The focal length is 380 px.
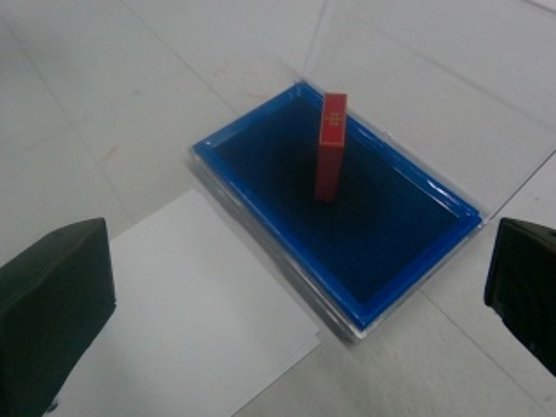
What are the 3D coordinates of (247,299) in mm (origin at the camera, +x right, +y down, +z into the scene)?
(-15, 44, 181)

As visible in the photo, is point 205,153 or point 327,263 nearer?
point 327,263

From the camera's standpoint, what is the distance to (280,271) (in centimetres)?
18.8

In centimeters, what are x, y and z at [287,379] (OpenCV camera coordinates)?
(0.4, 7.4, 16.2)

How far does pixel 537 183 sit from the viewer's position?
213mm

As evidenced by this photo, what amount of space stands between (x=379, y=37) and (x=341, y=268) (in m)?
0.20

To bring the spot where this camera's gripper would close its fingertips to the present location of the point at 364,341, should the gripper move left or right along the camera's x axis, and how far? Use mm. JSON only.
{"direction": "right", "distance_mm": 34}

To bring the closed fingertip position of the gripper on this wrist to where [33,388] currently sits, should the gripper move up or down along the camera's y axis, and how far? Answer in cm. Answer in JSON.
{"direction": "down", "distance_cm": 2.3}

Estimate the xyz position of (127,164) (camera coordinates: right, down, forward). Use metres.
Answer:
(-0.093, -0.027, 0.231)

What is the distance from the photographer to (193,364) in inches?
6.57

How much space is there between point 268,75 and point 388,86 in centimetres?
8.3

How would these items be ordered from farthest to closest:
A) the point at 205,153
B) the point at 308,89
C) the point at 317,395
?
the point at 308,89 → the point at 205,153 → the point at 317,395

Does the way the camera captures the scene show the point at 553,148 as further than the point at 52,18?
No

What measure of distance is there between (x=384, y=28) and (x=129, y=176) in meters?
0.22

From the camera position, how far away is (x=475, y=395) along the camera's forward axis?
0.16 meters

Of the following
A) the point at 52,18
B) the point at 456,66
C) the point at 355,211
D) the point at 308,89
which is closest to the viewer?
the point at 355,211

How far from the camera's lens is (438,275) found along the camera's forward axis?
0.19m

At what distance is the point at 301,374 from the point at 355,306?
0.04m

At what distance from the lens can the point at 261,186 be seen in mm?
198

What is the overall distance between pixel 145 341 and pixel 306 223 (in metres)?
0.09

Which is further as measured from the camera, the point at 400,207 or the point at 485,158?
the point at 485,158

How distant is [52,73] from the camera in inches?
10.98

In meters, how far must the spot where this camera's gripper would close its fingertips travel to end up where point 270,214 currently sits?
0.08

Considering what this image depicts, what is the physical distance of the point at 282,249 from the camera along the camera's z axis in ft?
0.60

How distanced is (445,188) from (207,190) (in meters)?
0.13

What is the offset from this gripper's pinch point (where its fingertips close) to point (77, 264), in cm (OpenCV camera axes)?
(-4.5, 0.5, -3.8)

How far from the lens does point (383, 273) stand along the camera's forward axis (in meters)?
0.17
